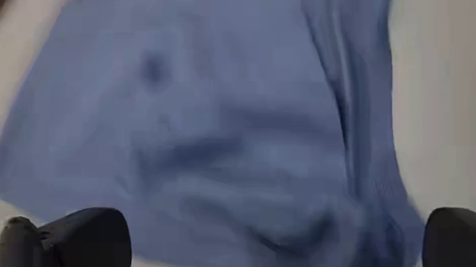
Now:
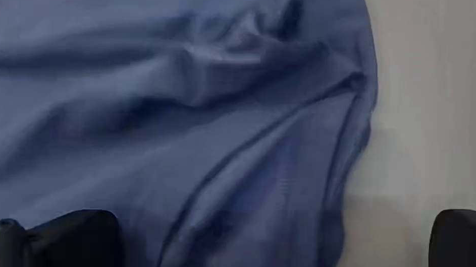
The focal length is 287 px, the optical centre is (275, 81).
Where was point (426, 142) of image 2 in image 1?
out of view
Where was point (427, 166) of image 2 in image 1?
out of view
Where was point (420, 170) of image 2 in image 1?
out of view
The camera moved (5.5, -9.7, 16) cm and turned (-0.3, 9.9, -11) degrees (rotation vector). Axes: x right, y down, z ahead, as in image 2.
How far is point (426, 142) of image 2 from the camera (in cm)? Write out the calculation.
In image 1: out of view, so can't triangulate
Depth ≈ 11.1 cm
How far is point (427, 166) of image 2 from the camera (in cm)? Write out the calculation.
In image 1: out of view, so can't triangulate
Depth ≈ 10.5 cm
